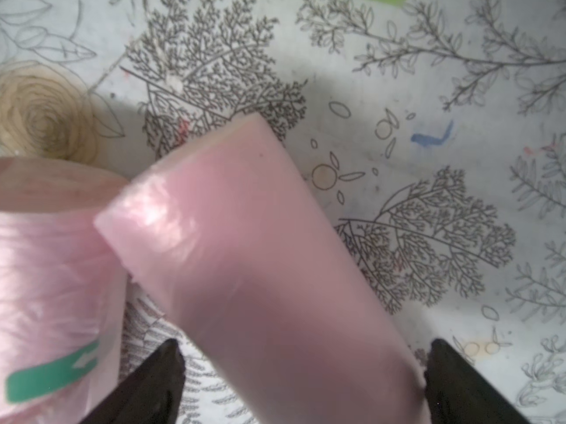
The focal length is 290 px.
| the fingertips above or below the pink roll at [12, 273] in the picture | Below. |
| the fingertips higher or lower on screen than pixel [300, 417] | Higher. |
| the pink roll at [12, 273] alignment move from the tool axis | Left by 2.8 inches, then up by 1.5 inches. |
